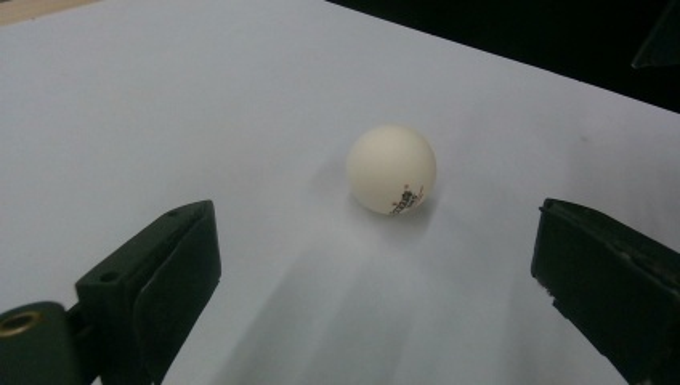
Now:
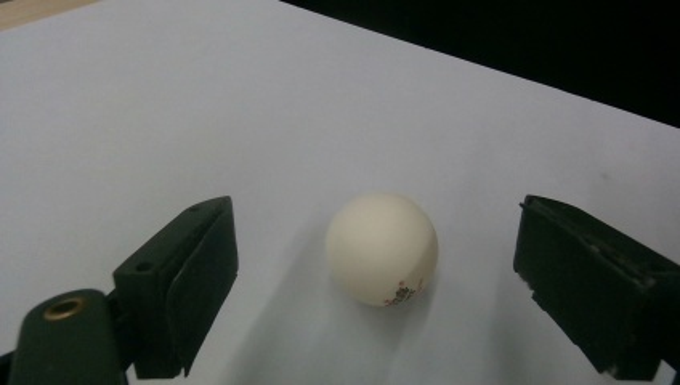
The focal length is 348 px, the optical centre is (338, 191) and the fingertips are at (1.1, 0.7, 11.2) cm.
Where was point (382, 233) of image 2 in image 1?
[392, 147]
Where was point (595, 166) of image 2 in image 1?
[577, 131]
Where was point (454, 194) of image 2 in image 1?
[453, 147]
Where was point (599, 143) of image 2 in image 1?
[581, 114]
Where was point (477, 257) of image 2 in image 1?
[470, 192]
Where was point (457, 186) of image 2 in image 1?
[456, 142]
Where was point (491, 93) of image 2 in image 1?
[490, 73]
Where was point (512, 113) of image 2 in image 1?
[507, 89]
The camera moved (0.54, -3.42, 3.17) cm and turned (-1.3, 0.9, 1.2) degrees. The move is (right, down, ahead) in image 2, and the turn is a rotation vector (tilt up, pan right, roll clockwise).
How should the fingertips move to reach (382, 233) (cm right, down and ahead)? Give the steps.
Match in image 1: (392, 147)
Lens distortion: small
Without the rotation = (392, 147) rotated by (1.3, -0.9, -1.2) degrees = (386, 138)
Parallax in y = 138 - 233 = -95 px
Pixels from centre = 138 - 191 = -53 px
Depth = (focal length × move down - pixels from centre × move ahead) / parallax = (348 × (-3.42) - (-53) × 3.17) / (-95) = (-1190.16 - (-168.01)) / (-95) = -1022.15 / (-95) = 10.8 cm
Right of the camera = (x - centre x) × depth / focal length = (382 - 338) × 10.8 / 348 = 1.4 cm
Down from the camera = (y - centre y) × depth / focal length = (233 - 191) × 10.8 / 348 = 1.3 cm
Offset = (right, down, depth) - fingertips = (1.4, 1.3, 10.8) - (1.1, 0.7, 11.2) = (0.3, 0.6, -0.4) cm
Between the fingers? yes
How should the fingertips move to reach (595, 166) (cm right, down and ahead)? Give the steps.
Match in image 1: (577, 131)
Lens distortion: small
Without the rotation = (577, 131) rotated by (1.3, -0.9, -1.2) degrees = (569, 119)
Parallax in y = 119 - 166 = -47 px
Pixels from centre = 119 - 191 = -72 px
Depth = (focal length × move down - pixels from centre × move ahead) / parallax = (348 × (-3.42) - (-72) × 3.17) / (-47) = (-1190.16 - (-228.24)) / (-47) = -961.92 / (-47) = 20.5 cm
Right of the camera ≈ 15.3 cm
Down from the camera ≈ -1.5 cm
Offset = (right, down, depth) - fingertips = (15.3, -1.5, 20.5) - (1.1, 0.7, 11.2) = (14.2, -2.2, 9.3) cm
Between the fingers? no
